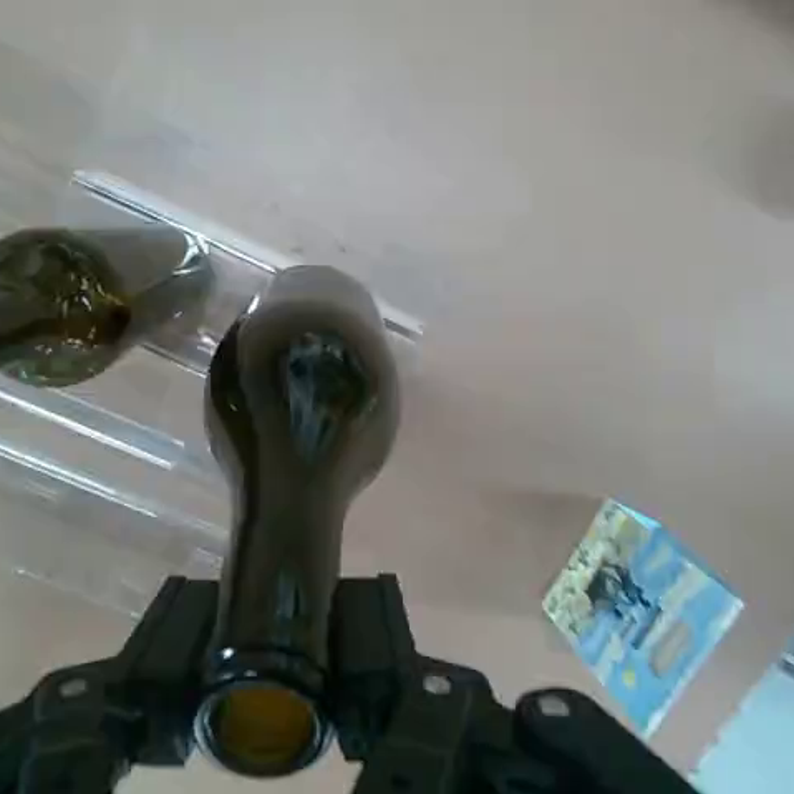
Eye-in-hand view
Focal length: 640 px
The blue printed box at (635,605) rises 15.0 cm from the work surface.
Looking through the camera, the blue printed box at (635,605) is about 49.5 cm away.
